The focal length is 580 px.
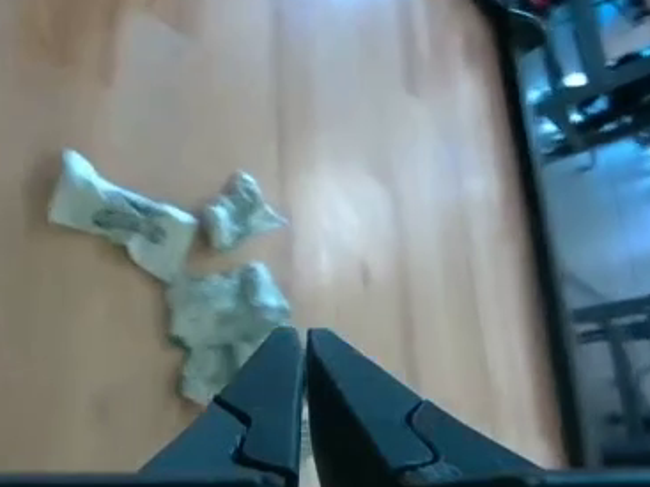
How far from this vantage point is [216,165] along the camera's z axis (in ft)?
0.864

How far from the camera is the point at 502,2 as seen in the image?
25.62 inches

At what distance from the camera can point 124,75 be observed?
234 mm

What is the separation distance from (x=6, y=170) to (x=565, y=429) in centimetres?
48.4

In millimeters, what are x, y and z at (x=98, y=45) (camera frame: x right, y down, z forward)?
(-92, -81, 228)

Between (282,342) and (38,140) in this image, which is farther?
(38,140)

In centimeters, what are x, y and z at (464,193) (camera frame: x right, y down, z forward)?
(11.1, -4.0, 48.1)

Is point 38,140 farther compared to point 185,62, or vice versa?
point 185,62

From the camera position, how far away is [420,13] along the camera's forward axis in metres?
0.516

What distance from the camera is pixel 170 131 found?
24.7 cm

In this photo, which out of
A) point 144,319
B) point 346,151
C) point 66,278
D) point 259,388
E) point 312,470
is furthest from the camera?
point 346,151

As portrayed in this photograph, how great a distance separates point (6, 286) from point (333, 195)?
0.642 ft

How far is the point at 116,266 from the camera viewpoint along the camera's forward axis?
206mm

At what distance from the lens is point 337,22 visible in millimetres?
393

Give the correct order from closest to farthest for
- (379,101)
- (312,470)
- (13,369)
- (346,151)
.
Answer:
(13,369) → (312,470) → (346,151) → (379,101)

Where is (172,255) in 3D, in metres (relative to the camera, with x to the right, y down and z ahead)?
(-0.061, 0.005, 0.225)

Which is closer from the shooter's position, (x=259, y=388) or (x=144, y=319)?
(x=259, y=388)

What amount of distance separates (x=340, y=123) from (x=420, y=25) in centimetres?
19.8

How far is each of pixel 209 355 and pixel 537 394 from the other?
0.349m

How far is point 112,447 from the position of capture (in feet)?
0.610

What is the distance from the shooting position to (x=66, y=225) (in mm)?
195

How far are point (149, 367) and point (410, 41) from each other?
1.214ft

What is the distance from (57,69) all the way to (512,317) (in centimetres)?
39.9
